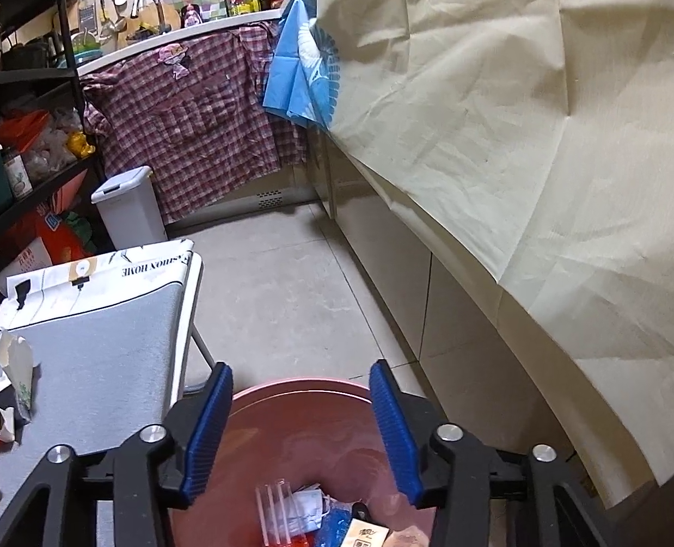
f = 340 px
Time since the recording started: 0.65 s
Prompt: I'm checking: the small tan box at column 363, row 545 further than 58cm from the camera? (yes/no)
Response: No

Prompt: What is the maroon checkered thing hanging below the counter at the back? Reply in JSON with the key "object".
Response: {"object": "cloth"}

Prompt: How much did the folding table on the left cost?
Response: I can't tell its price from the photo.

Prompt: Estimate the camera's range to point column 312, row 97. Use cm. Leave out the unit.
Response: 55.2

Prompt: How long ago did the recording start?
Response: 0.65 seconds ago

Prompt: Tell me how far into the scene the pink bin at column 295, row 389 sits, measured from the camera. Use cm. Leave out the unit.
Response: 32.5

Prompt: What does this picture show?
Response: A gripper with blue pads is held over an open round bin with some items in it, in a tiled room with a table, shelves and a checkered cloth hanging from a counter.

